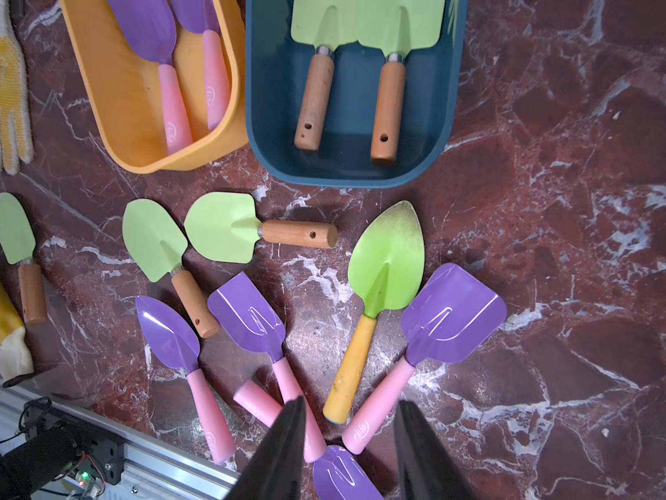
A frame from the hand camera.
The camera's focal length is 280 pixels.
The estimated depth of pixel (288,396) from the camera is 30.8 cm.
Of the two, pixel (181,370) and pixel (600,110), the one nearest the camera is pixel (600,110).
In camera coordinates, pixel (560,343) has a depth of 23.9 cm.
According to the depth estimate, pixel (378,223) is 26.6 cm from the camera.
